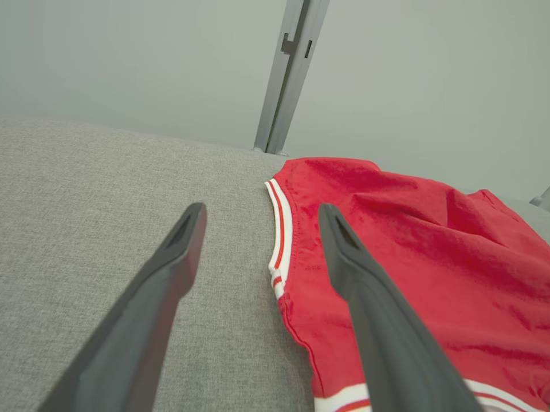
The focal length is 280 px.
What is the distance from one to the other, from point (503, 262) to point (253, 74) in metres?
0.53

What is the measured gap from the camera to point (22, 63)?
0.50m

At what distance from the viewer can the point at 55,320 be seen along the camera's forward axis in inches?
5.85

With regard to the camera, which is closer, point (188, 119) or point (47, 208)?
point (47, 208)

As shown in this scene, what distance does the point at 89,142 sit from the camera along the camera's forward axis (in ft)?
0.99

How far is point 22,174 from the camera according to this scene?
22.7cm

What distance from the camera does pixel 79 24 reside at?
478 mm

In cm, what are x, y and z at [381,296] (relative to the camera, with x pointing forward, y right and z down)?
(7.1, 2.6, 2.2)

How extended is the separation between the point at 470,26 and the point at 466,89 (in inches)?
5.71

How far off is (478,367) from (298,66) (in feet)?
1.91

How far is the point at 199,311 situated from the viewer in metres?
0.18

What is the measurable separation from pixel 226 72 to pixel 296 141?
0.777 feet

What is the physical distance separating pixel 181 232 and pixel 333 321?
132 mm

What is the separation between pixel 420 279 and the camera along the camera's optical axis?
25.6 cm

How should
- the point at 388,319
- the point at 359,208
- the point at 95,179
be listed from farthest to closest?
the point at 359,208, the point at 95,179, the point at 388,319

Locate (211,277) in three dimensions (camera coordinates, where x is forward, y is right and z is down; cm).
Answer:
(19.9, -4.6, 5.1)

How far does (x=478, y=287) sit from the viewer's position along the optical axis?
26.5cm

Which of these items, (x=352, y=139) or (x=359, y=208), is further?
(x=352, y=139)

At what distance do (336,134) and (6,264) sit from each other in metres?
0.68

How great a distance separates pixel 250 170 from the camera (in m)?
0.34

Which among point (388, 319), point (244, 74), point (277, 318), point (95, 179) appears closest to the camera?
point (388, 319)

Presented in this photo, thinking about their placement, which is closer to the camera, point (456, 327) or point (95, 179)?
point (456, 327)

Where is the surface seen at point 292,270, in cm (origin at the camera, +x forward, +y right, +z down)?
(21.1, 1.3, 4.8)
